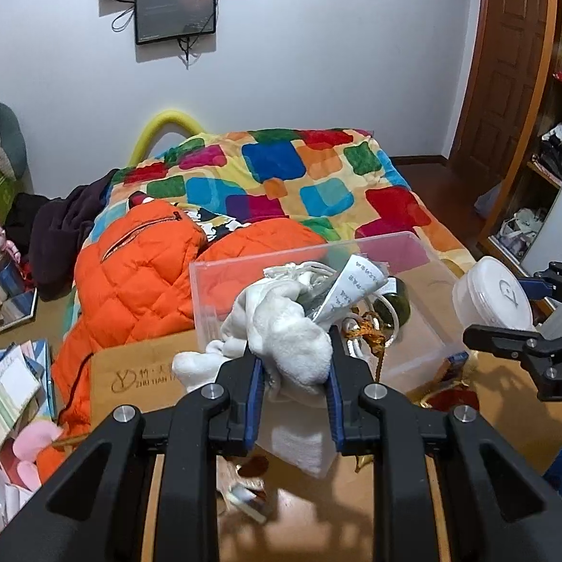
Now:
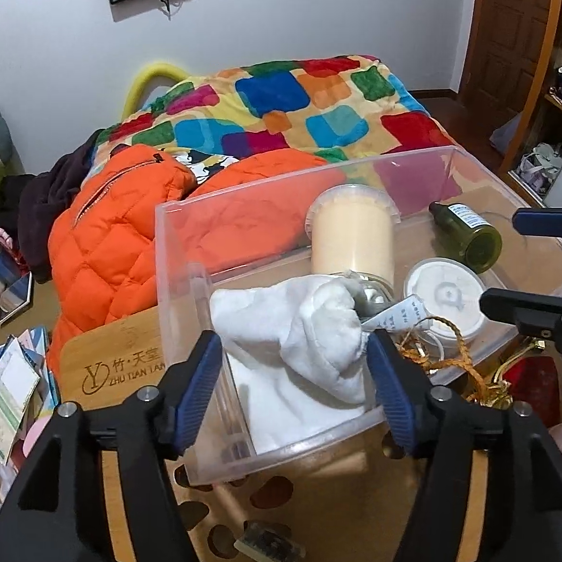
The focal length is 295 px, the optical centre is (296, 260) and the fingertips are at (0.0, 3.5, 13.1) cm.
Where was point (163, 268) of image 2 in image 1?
[198, 308]
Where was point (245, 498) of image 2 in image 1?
[234, 469]
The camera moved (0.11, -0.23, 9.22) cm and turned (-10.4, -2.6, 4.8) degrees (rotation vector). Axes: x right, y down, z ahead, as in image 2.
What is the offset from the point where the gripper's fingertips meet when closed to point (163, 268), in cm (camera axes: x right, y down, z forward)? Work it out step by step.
Same point in image 1: (198, 308)
Lens distortion: small
Without the rotation = (198, 308) rotated by (10.4, 2.6, -4.8) degrees = (216, 261)
Disparity in x = 216 - 163 = 53 px
Pixels from centre = 216 - 296 = -80 px
Depth = (focal length · move right - pixels from centre · move ahead) / disparity = (295 · 0.11 - (-80) · 9.22) / 53 = (32.45 - (-737.6)) / 53 = 770.05 / 53 = 14.5 cm
Right of the camera ≈ -7.0 cm
Down from the camera ≈ 0.4 cm
Offset = (right, down, depth) - fingertips = (-7.0, 0.4, 14.5) - (0.0, 3.5, 13.1) = (-7.0, -3.1, 1.4) cm
Between the fingers? no
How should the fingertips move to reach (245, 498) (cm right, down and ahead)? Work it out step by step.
Same point in image 1: (234, 469)
Lens distortion: too large to triangulate
Depth by eye ≈ 12.6 cm
Right of the camera ≈ -2.9 cm
Down from the camera ≈ 13.7 cm
Offset = (right, down, depth) - fingertips = (-2.9, 13.7, 12.6) - (0.0, 3.5, 13.1) = (-2.9, 10.2, -0.5) cm
Between the fingers? no
